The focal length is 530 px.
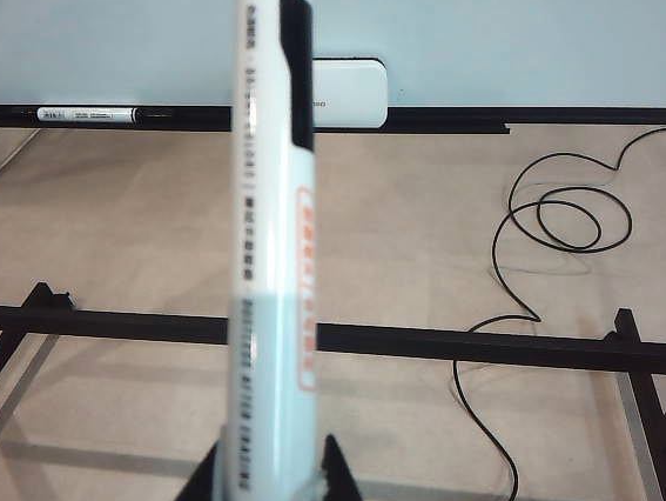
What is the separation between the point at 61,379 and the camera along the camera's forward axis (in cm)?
115.3

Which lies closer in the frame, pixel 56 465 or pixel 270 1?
pixel 270 1

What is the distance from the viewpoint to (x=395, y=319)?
1.187m

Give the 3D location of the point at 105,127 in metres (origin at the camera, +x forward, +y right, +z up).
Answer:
(0.543, -0.233, 0.125)

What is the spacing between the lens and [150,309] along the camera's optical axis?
4.184 feet

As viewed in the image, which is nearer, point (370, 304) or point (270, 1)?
point (270, 1)

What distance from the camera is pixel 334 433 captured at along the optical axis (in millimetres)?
1009

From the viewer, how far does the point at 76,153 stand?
1.825m

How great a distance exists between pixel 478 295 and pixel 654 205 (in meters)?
0.565

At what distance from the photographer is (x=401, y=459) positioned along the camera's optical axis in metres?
0.962

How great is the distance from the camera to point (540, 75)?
45.5cm

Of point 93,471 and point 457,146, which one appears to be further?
point 457,146

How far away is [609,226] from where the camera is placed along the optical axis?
1335mm

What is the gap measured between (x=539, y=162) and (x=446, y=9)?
48.13 inches

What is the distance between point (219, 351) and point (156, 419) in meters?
0.184

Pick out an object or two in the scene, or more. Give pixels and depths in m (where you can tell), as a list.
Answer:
- marker pen (276, 253): 0.084 m
- whiteboard (510, 18): 0.426 m
- thin black cable (557, 222)

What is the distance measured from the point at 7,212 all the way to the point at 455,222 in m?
1.322

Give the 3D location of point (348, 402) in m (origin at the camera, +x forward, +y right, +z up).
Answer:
(1.051, 0.030, -0.297)
